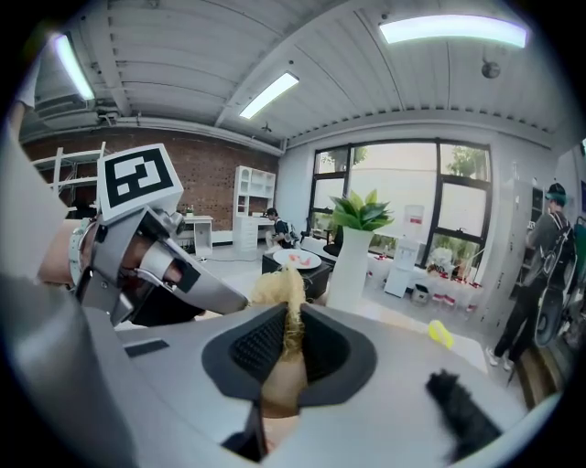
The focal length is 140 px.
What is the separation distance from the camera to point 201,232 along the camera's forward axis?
256.6 cm

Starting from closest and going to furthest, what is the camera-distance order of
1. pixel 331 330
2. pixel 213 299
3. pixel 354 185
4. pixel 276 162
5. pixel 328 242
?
pixel 331 330 < pixel 213 299 < pixel 328 242 < pixel 354 185 < pixel 276 162

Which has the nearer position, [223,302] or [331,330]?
[331,330]

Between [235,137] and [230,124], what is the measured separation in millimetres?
384

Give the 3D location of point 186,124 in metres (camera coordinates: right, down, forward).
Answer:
(-2.108, -2.148, 1.812)

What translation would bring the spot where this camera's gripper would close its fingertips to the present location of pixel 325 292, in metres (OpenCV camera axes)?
(0.106, 0.136, 0.322)

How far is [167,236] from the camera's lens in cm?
8.5

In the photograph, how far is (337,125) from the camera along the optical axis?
229.2 cm

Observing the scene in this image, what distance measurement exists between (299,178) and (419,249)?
2939mm

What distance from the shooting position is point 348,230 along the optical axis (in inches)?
12.13

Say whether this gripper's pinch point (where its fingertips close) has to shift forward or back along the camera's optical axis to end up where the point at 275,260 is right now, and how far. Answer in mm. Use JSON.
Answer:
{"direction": "forward", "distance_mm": 317}

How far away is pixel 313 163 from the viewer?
3187mm

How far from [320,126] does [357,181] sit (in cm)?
147.0

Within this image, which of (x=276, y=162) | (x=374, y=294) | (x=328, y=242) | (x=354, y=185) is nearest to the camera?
(x=374, y=294)

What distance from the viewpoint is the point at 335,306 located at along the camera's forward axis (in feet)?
1.071

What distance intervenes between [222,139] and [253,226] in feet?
7.177

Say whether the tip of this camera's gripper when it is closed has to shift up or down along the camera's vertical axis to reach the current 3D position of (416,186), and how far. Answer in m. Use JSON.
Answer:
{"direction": "up", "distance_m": 0.876}

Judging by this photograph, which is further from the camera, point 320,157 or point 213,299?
point 320,157

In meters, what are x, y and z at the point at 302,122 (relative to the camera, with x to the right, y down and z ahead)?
(0.154, -2.409, 2.464)

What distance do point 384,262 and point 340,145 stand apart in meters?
2.599

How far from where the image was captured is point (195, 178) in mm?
2451

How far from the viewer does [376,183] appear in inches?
90.98

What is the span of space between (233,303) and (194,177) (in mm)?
3376

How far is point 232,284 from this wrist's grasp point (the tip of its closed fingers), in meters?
0.394

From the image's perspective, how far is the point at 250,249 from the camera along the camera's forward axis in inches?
124.25

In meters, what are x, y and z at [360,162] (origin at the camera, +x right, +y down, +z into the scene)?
(1.331, -1.508, 2.487)

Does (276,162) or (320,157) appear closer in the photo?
(320,157)
